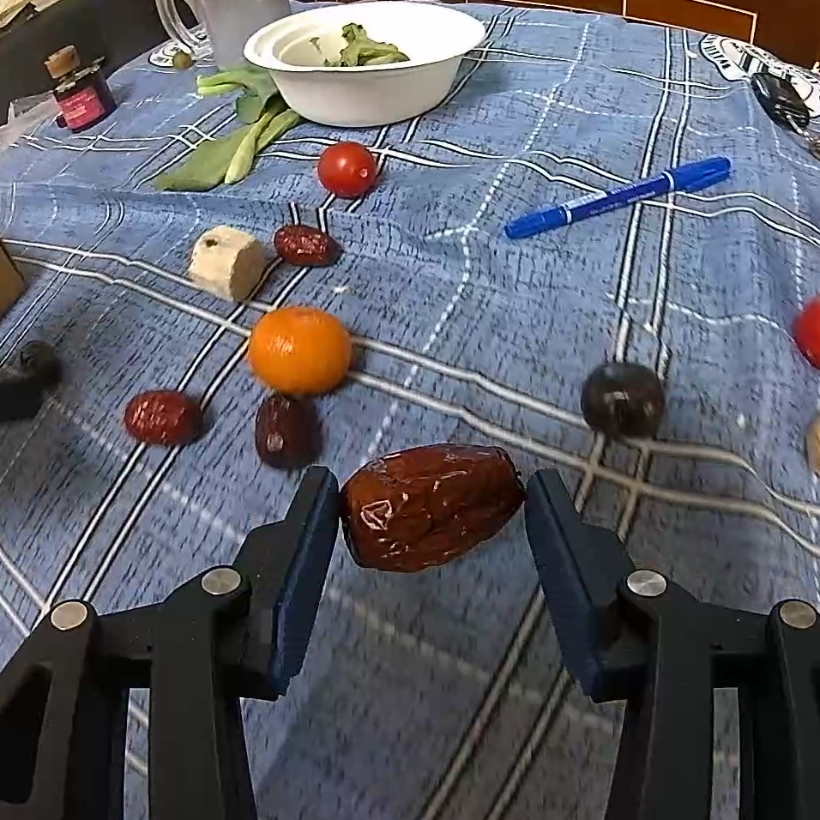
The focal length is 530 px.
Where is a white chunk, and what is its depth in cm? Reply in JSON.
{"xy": [228, 260], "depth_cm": 20.1}
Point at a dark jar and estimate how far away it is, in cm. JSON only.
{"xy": [85, 101], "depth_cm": 40.6}
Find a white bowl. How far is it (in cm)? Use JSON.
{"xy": [433, 35], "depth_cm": 31.6}
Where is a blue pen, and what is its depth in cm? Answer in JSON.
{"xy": [685, 178], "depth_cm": 23.5}
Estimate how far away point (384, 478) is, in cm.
11.3
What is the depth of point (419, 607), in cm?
13.6
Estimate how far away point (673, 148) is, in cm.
25.8
